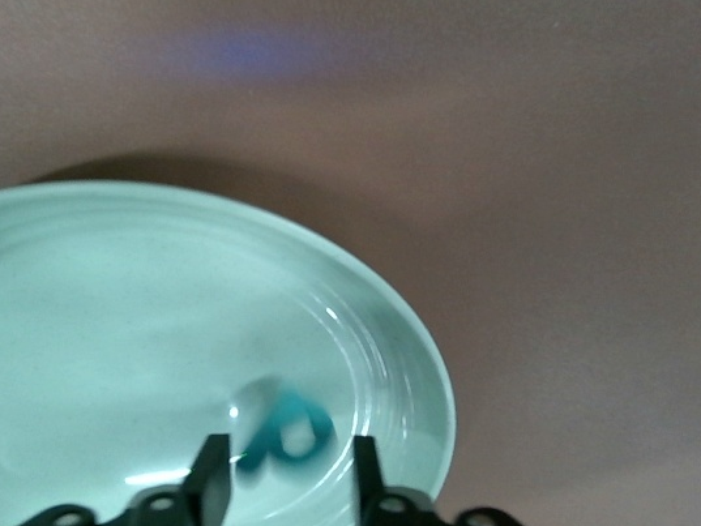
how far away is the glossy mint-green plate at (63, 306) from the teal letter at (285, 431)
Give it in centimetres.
8.9 centimetres
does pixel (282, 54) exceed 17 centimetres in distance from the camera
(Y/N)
N
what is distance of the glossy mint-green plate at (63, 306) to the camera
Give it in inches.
5.7 inches
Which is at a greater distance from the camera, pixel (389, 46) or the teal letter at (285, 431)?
The teal letter at (285, 431)
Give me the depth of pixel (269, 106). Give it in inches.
5.2 inches
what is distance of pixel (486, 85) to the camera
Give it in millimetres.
139 millimetres
